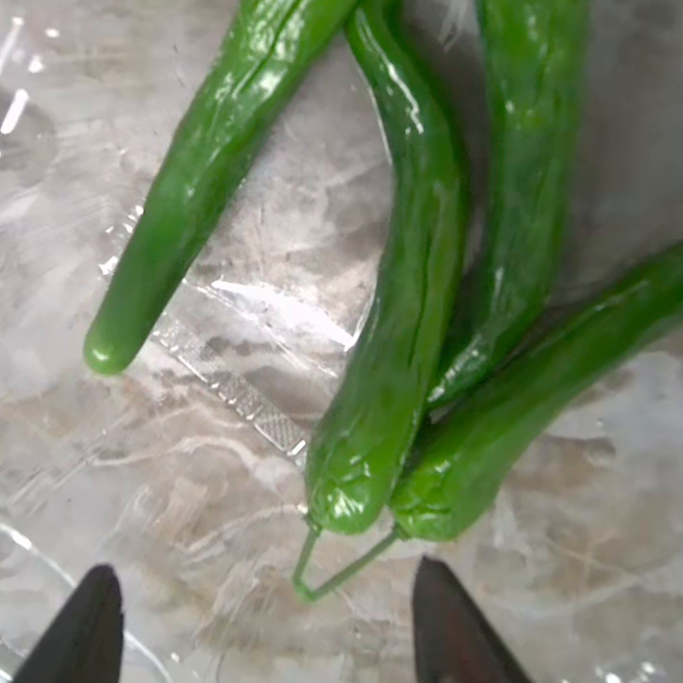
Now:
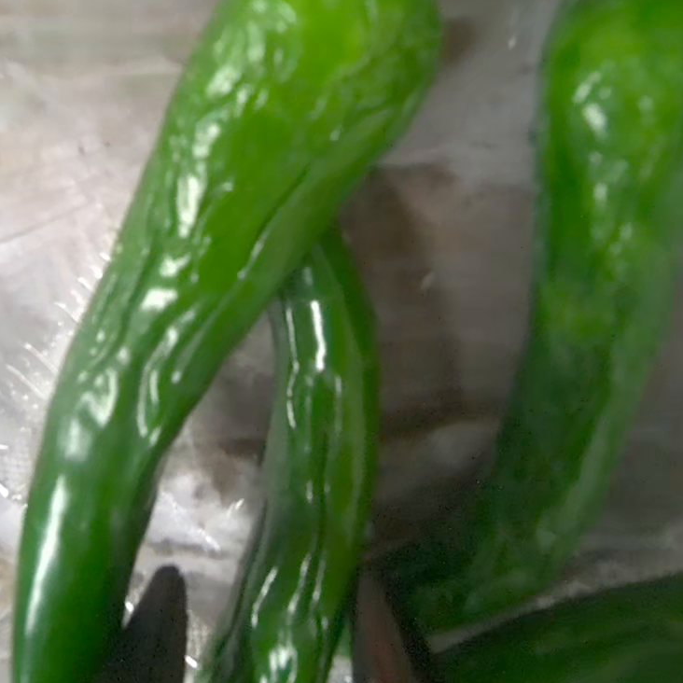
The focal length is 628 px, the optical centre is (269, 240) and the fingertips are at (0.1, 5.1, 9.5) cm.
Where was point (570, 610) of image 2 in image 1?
[551, 328]
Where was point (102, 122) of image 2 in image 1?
[188, 27]
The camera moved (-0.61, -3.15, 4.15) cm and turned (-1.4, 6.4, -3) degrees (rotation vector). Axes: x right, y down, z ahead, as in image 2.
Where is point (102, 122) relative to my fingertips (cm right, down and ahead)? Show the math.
Same point in image 1: (188, 27)
Lens distortion: small, but non-square pixels can throw off triangulation
Estimated depth ≈ 8.9 cm
Right of the camera = (x - centre x) × depth / focal length = (102 - 269) × 8.9 / 628 = -2.4 cm
Down from the camera = (y - centre y) × depth / focal length = (122 - 240) × 8.9 / 628 = -1.7 cm
Offset = (right, down, depth) - fingertips = (-2.4, -1.7, 8.9) - (0.1, 5.1, 9.5) = (-2.5, -6.8, -0.6) cm
Between the fingers? no
